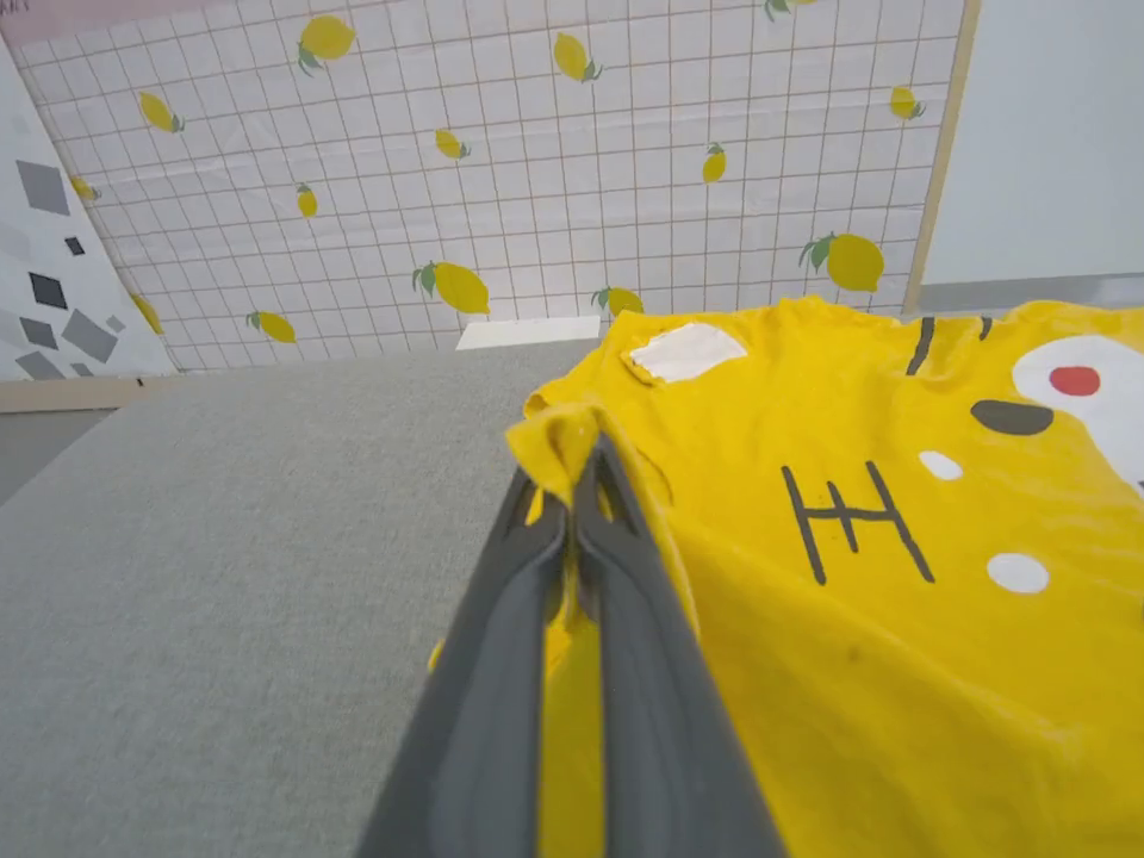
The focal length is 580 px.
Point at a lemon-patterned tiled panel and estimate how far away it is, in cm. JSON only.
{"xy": [503, 180], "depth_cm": 83.1}
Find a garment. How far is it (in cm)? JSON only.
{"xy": [957, 666], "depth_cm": 18.2}
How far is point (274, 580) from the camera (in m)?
0.259
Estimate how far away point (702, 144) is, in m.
0.778
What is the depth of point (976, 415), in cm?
27.5
